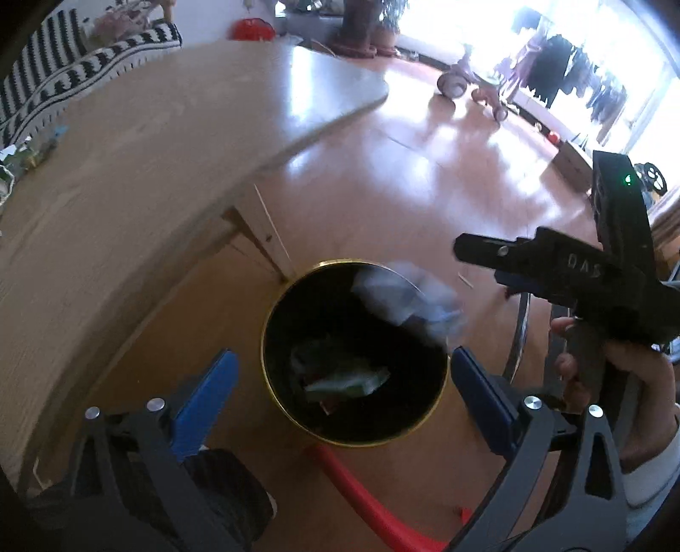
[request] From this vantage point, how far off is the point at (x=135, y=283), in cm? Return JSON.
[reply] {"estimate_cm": 10.7}
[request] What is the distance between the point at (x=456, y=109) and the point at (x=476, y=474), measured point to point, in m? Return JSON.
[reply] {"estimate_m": 2.152}
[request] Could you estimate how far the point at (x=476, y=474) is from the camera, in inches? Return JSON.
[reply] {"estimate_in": 18.9}
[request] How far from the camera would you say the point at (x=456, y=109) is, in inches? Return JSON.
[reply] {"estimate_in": 61.0}
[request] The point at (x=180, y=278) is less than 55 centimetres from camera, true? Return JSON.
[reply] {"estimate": true}
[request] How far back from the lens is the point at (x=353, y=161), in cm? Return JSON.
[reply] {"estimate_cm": 91.0}
